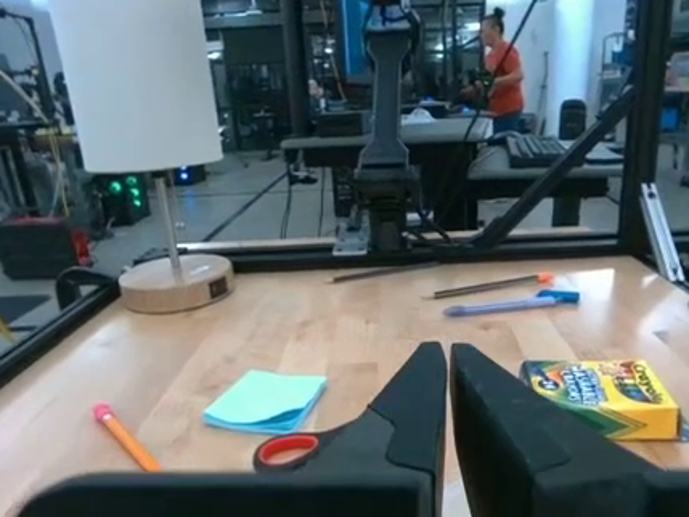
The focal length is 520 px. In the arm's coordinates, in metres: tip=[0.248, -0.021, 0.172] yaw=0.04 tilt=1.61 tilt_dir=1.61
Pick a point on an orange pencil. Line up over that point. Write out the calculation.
Orange pencil: at (101, 410)
Where the gripper would land: below the image
Gap right in the image ≈ -0.260 m
Gap up in the image ≈ 0.267 m
Image right, in the arm's axes = (cos(yaw), sin(yaw)) = (cos(0.04), sin(0.04)) = (0.999, 0.040)
Image up, in the arm's axes = (-sin(yaw), cos(yaw)) = (-0.040, 0.999)
Move = gap right · image right + gap up · image up = -0.260 · (0.999, 0.040) + 0.267 · (-0.040, 0.999) = (-0.270, 0.256) m
New position = tip + move = (0.248, -0.021) + (-0.270, 0.256) = (-0.022, 0.235) m
Length of the move = √((-0.270)² + 0.256²) = 0.372 m
Lined up already (within 0.02 m)? 0.372 ≥ 0.02, so no
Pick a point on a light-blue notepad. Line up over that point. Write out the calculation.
Light-blue notepad: at (262, 407)
Where the gripper would land: below the image
Gap right in the image ≈ -0.128 m
Gap up in the image ≈ 0.266 m
Image right, in the arm's axes = (cos(yaw), sin(yaw)) = (cos(0.04), sin(0.04)) = (0.999, 0.040)
Image up, in the arm's axes = (-sin(yaw), cos(yaw)) = (-0.040, 0.999)
Move = gap right · image right + gap up · image up = -0.128 · (0.999, 0.040) + 0.266 · (-0.040, 0.999) = (-0.139, 0.261) m
New position = tip + move = (0.248, -0.021) + (-0.139, 0.261) = (0.109, 0.240) m
Length of the move = √((-0.139)² + 0.261²) = 0.296 m
Lined up already (within 0.02 m)? 0.296 ≥ 0.02, so no
